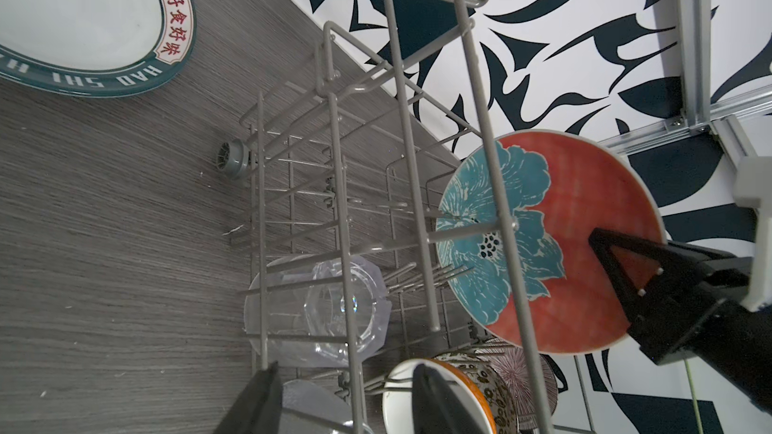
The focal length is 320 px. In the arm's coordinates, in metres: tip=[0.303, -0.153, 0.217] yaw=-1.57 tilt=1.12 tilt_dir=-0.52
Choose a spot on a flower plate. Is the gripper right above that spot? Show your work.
Flower plate: pixel (581, 192)
Spot straight below the gripper: (341, 388)
Offset right in the image ~ 0.294 m
Offset up in the image ~ 0.154 m
Image right, in the arm's axes = (cos(yaw), sin(yaw)) = (cos(-1.57), sin(-1.57)) = (0.001, -1.000)
Image up, in the arm's axes = (-sin(yaw), cos(yaw)) = (1.000, 0.001)
Move = offset right * image right + offset up * image up = 0.294 * (0.001, -1.000) + 0.154 * (1.000, 0.001) = (0.154, -0.294) m
New position = tip + move = (0.303, -0.153) + (0.154, -0.294) = (0.457, -0.447) m
Distance to move = sqrt(0.154**2 + (-0.294)**2) = 0.332 m
Lined up (within 0.02 m)? 0.332 >= 0.02, so no
